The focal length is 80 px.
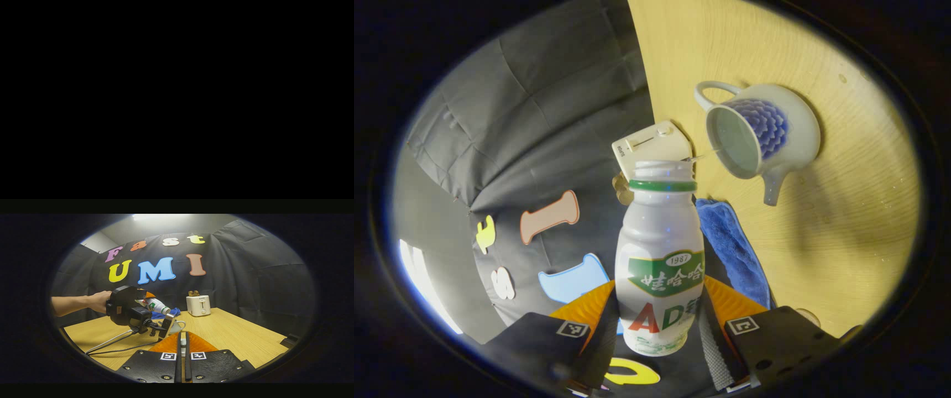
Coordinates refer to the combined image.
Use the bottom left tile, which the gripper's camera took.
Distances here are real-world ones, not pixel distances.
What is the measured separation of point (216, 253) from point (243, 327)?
84.0cm

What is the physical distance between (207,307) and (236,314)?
39.4 centimetres

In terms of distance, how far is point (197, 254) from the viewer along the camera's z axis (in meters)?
0.69

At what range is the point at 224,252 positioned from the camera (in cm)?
57.4

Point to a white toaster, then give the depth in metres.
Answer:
(197, 305), 0.546 metres

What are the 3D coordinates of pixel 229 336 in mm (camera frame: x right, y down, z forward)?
(182, 123, 226)

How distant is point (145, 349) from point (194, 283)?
70.9 cm

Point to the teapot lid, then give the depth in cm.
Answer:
(183, 342), 10.6 cm

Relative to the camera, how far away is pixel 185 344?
100 millimetres

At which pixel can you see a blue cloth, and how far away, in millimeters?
[176, 311], 679 millimeters

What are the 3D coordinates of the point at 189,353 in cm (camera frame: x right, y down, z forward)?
(1.4, 5.9, 7.5)

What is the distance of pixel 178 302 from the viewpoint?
0.78 meters

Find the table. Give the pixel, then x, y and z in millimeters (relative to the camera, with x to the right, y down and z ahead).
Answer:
(235, 331), at (221, 115, 241)

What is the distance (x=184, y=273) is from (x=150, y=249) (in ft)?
1.72

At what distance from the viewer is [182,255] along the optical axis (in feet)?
2.27

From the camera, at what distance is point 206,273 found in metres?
0.72

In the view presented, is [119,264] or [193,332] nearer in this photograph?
[193,332]

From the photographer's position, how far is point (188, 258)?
2.292ft

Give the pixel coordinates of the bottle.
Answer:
[155,305]

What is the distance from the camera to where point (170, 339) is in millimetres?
115

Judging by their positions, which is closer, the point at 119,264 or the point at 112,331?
the point at 112,331

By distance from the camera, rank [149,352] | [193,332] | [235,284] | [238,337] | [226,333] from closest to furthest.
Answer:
[149,352] → [238,337] → [226,333] → [193,332] → [235,284]
